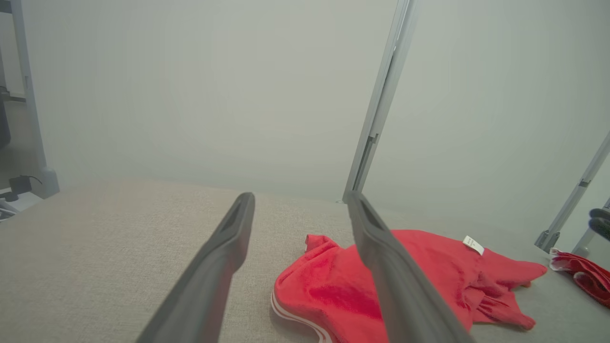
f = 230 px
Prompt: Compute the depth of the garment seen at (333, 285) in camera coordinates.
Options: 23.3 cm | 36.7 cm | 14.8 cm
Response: 23.3 cm

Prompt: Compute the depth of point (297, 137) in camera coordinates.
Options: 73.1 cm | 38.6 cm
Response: 73.1 cm

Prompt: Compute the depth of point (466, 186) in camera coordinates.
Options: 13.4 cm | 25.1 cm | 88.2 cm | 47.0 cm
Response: 88.2 cm

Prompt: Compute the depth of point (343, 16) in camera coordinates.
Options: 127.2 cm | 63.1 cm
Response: 63.1 cm

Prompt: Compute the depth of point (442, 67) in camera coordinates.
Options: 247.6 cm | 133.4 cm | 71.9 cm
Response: 71.9 cm

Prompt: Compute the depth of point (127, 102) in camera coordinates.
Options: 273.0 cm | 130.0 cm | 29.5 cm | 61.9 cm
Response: 61.9 cm

